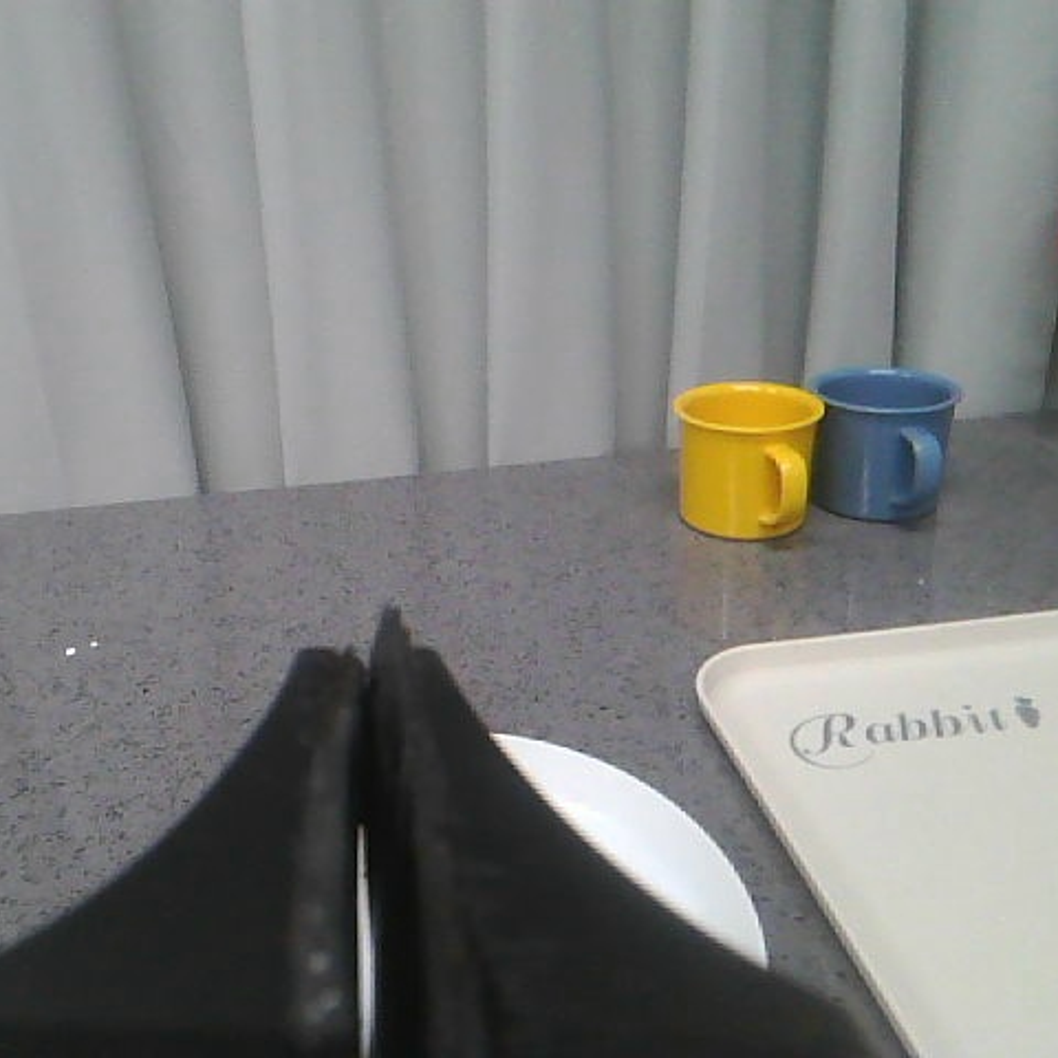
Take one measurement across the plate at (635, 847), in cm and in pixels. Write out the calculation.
Actual span ≈ 10.9 cm
Edges: (524, 737), (761, 927)
Span in the image = √((761 − 524)² + (927 − 737)²) = 304 px
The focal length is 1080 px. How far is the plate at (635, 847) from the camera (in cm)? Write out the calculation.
Depth = focal length × actual span / span in the image = 1080 × 10.9 / 304 = 38.7 cm
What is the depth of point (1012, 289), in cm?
70.7
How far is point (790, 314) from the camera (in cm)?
71.8
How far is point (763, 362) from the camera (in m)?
0.718
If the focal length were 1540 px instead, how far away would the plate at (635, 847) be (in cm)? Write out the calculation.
Depth = focal length × actual span / span in the image = 1540 × 10.9 / 304 = 55.2 cm
